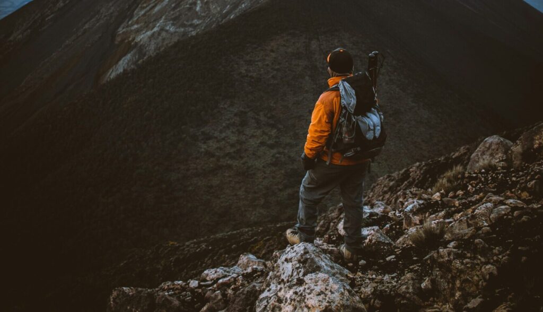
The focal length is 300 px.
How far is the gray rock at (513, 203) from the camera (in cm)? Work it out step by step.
Endpoints: (504, 202), (525, 204)
Physical span: about 24.1 cm
Apparent span = sqrt((525 - 504)^2 + (204 - 202)^2) = 21 px
Distance from the camera = focal length * physical span / apparent span = 300 * 24.1 / 21 = 344.3 cm
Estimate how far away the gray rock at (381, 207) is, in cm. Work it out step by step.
Endpoints: (373, 204), (390, 211)
Physical span: about 37.5 cm
Apparent span = sqrt((390 - 373)^2 + (211 - 204)^2) = 18 px
Distance from the camera = focal length * physical span / apparent span = 300 * 37.5 / 18 = 625.0 cm
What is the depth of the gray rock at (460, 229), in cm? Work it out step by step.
Endpoints: (447, 231), (475, 230)
Physical span: about 32.3 cm
Apparent span = sqrt((475 - 447)^2 + (231 - 230)^2) = 28 px
Distance from the camera = focal length * physical span / apparent span = 300 * 32.3 / 28 = 346.1 cm
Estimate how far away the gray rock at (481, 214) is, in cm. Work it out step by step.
Endpoints: (484, 202), (484, 226)
Physical span: about 27.0 cm
Apparent span = 226 - 202 = 24 px
Distance from the camera = focal length * physical span / apparent span = 300 * 27.0 / 24 = 337.5 cm
